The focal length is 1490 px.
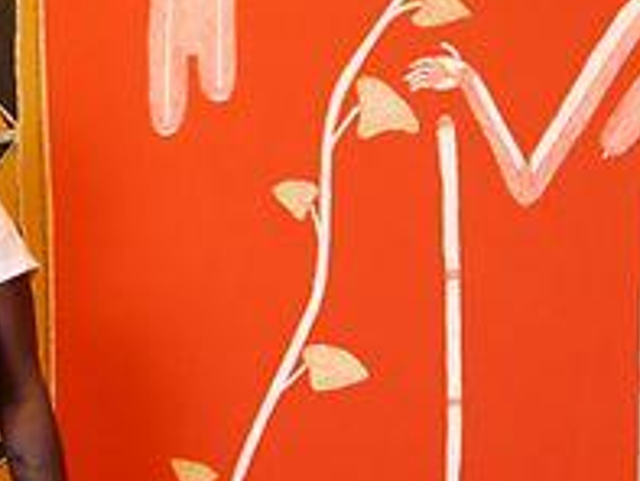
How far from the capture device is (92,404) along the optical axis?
79.0 inches

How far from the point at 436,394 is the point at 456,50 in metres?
0.40

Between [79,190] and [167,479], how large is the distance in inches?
17.2

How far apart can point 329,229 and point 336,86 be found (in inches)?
6.9

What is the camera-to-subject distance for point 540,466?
5.28 feet

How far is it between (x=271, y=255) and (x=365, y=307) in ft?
0.51

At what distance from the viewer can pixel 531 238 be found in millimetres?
1662

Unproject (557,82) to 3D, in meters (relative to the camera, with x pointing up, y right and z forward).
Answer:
(0.17, 0.25, 1.67)

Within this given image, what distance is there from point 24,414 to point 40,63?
777 mm

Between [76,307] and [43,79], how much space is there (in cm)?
35

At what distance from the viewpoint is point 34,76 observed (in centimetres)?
217

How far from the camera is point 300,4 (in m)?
1.88

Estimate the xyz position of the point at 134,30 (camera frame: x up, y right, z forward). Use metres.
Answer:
(0.29, -0.26, 2.05)

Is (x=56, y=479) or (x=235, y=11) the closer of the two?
(x=56, y=479)

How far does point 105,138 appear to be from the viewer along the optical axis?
206 centimetres

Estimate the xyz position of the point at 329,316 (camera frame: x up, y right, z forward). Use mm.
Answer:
(-92, 10, 1797)

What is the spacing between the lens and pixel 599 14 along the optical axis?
164cm

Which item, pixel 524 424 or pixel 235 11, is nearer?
pixel 524 424

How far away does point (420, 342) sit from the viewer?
5.64ft

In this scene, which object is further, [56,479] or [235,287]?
[235,287]

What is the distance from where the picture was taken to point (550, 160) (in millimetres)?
1660
